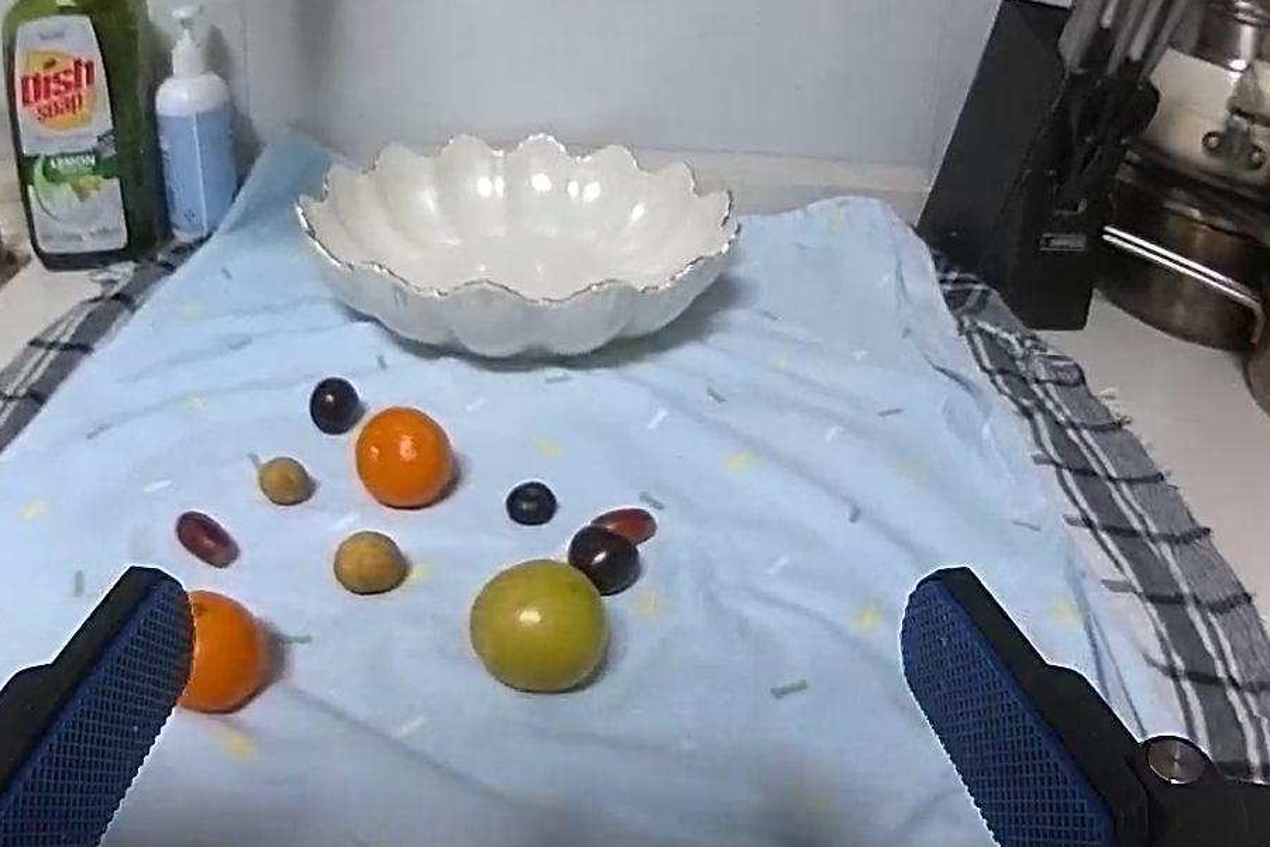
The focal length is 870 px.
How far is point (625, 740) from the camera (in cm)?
27.3
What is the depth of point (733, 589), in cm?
34.3
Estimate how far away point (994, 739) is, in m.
0.079
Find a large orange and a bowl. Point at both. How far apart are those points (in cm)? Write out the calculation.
Large orange: pixel (406, 465), depth ≈ 37.5 cm
Bowl: pixel (532, 250), depth ≈ 63.6 cm
Difference across the image ≈ 12.4 cm
Depth difference = 63.6 - 37.5 = 26.1 cm
Straight-line distance = √(difference across the image² + depth difference²) = √(12.4² + 26.1²) = 28.9 cm
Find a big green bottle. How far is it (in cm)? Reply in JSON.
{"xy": [78, 33], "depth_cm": 52.4}
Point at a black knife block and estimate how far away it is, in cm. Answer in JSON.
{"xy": [994, 217], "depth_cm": 57.8}
